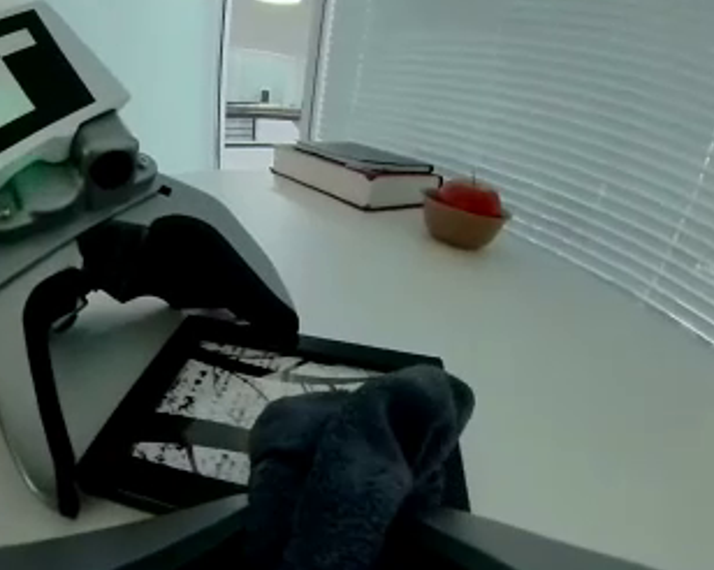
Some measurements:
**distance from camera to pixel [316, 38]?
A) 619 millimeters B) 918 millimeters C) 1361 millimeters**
B

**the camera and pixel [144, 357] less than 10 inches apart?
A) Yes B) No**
A

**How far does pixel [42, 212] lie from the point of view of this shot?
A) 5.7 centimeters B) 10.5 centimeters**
B

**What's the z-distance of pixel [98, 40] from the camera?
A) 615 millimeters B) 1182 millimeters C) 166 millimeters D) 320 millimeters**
B

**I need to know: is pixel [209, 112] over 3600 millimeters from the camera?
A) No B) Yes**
A

